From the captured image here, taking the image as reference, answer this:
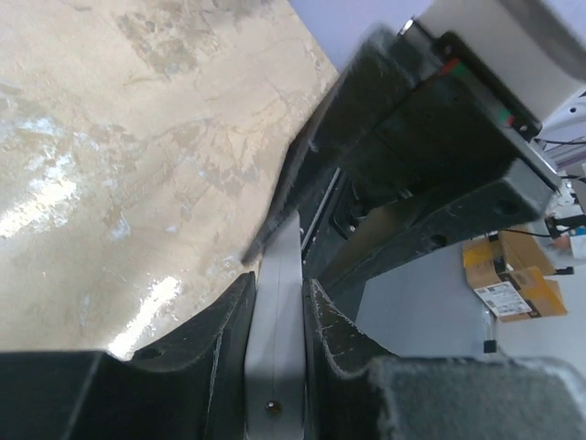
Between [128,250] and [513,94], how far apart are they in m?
0.291

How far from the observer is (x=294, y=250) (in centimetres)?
17.7

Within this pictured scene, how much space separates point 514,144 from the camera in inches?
4.80

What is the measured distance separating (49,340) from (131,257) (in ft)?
0.273

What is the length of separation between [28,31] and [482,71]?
35.9 cm

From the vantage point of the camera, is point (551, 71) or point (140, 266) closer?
point (551, 71)

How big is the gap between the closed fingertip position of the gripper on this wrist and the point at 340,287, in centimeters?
3.9

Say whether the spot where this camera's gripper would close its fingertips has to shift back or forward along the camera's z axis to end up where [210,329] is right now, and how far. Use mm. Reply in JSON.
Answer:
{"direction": "back", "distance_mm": 61}

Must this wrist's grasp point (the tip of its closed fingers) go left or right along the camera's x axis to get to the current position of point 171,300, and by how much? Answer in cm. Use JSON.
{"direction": "left", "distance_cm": 10.4}

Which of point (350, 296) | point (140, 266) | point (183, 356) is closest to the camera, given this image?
point (183, 356)

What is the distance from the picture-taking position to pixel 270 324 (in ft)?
0.384

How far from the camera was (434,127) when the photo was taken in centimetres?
13.6

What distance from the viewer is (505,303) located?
2.648 feet

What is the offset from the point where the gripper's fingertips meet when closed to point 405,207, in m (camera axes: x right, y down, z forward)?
(0.057, -0.031, 0.016)

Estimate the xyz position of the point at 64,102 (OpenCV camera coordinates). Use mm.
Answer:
(-201, -103, 302)

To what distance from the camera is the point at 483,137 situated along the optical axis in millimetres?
127

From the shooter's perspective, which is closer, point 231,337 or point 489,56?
point 231,337

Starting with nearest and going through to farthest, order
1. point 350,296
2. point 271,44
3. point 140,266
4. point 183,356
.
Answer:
point 183,356 → point 140,266 → point 350,296 → point 271,44

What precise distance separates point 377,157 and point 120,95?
286 mm

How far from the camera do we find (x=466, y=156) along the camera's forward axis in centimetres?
13.7

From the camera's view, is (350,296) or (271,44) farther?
(271,44)

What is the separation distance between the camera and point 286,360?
0.102 m

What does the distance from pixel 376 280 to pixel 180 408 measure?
1.711ft

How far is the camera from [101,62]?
1.110 feet

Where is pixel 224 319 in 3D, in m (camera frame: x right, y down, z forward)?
(-0.020, 0.025, 0.094)

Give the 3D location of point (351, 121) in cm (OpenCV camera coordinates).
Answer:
(2.0, -3.8, 13.5)

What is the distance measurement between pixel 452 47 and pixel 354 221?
1.416ft
